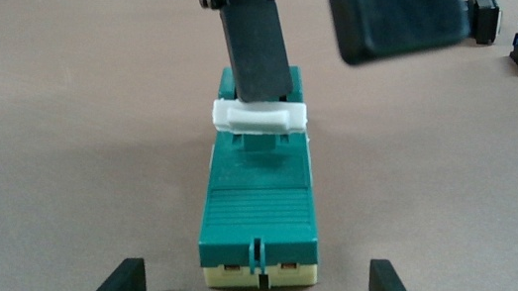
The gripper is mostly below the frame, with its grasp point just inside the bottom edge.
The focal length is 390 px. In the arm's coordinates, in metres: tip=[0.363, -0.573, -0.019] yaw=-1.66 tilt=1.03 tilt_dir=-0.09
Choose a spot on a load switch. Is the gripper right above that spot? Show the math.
Load switch: at (258, 202)
Where the gripper would land: (257, 282)
Gap right in the picture ≈ 0.002 m
Gap up in the picture ≈ 0.010 m
Picture right, in the arm's axes = (cos(yaw), sin(yaw)) = (cos(-1.66), sin(-1.66)) = (-0.089, -0.996)
Picture up, in the arm's axes = (-sin(yaw), cos(yaw)) = (0.996, -0.089)
Move = gap right × picture right + gap up × picture up = 0.002 × (-0.089, -0.996) + 0.010 × (0.996, -0.089) = (0.010, -0.003) m
New position = tip + move = (0.363, -0.573) + (0.010, -0.003) = (0.373, -0.576) m
Length of the move = √(0.010² + (-0.003)²) = 0.010 m
Lined up (within 0.02 m)? 0.010 < 0.02, so yes
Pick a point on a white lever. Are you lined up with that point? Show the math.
White lever: at (258, 116)
Where the gripper would land: (257, 282)
Gap right in the picture ≈ 0.003 m
Gap up in the picture ≈ 0.035 m
Picture right, in the arm's axes = (cos(yaw), sin(yaw)) = (cos(-1.66), sin(-1.66)) = (-0.089, -0.996)
Picture up, in the arm's axes = (-sin(yaw), cos(yaw)) = (0.996, -0.089)
Move = gap right × picture right + gap up × picture up = 0.003 × (-0.089, -0.996) + 0.035 × (0.996, -0.089) = (0.035, -0.006) m
New position = tip + move = (0.363, -0.573) + (0.035, -0.006) = (0.398, -0.579) m
Length of the move = √(0.035² + (-0.006)²) = 0.036 m
Lined up (within 0.02 m)? 0.036 ≥ 0.02, so no
